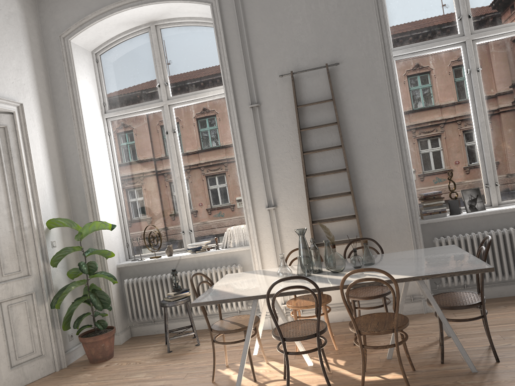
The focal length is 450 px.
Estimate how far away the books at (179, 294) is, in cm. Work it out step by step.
Opposite edges: (165, 296), (190, 292)
Real span ≈ 27.7 cm
Span in the image = √((190 − 165)² + (296 − 292)²) = 25 px
Distance = focal length × real span / span in the image = 450 × 27.7 / 25 = 498.6 cm
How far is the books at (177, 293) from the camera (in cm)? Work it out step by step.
Opposite edges: (166, 295), (189, 290)
Real span ≈ 26.6 cm
Span in the image = √((189 − 166)² + (295 − 290)²) = 24 px
Distance = focal length × real span / span in the image = 450 × 26.6 / 24 = 498.8 cm
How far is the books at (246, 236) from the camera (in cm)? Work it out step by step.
Opposite edges: (245, 224), (247, 245)
Real span ≈ 26.1 cm
Span in the image = √((247 − 245)² + (245 − 224)²) = 21 px
Distance = focal length × real span / span in the image = 450 × 26.1 / 21 = 559.3 cm
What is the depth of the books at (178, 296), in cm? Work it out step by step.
Opposite edges: (163, 299), (190, 294)
Real span ≈ 30.5 cm
Span in the image = √((190 − 163)² + (299 − 294)²) = 27 px
Distance = focal length × real span / span in the image = 450 × 30.5 / 27 = 508.3 cm
